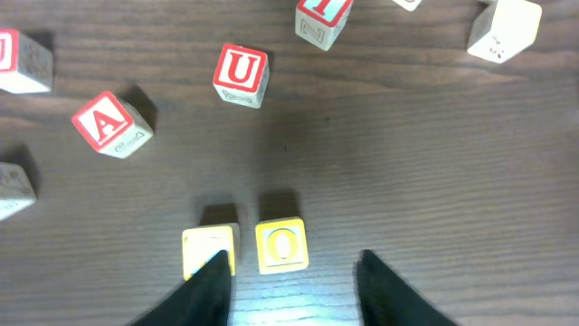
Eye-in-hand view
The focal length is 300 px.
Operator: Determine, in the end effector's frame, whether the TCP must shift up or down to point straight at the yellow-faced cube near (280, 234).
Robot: down
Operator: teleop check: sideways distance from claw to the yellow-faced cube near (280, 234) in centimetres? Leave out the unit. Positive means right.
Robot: -0.6
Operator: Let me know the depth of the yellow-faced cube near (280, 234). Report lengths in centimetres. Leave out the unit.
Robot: 17.8
